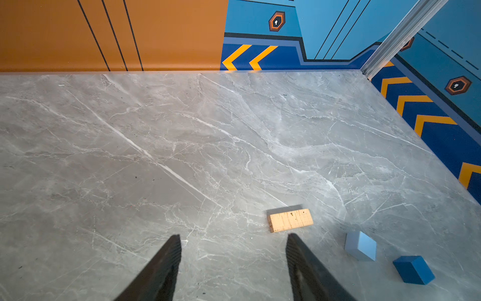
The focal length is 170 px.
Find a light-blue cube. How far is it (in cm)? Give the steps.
Pixel: (361, 244)
Edges: (359, 260), (362, 232)
Apparent size = sqrt((362 - 359)**2 + (260 - 232)**2) = 28 px
Physical size ~ 4.4 cm
Distance from the camera = focal length * physical size / apparent size = 170 * 4.4 / 28 = 26.7 cm
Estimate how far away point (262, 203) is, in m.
0.301
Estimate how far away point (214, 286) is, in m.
0.230
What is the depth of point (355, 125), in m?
0.461
